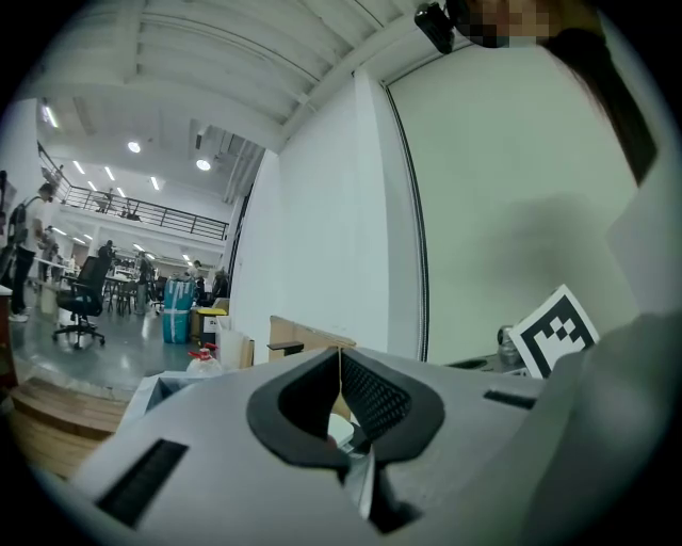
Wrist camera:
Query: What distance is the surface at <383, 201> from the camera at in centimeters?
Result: ~40.1 cm
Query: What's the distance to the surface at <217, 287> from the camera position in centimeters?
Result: ~370.4 cm
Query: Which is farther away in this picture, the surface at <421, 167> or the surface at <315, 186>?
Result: the surface at <315, 186>
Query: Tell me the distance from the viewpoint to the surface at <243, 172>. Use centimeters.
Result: ~456.3 cm
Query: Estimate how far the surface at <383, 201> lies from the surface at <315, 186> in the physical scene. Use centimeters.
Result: ~46.3 cm
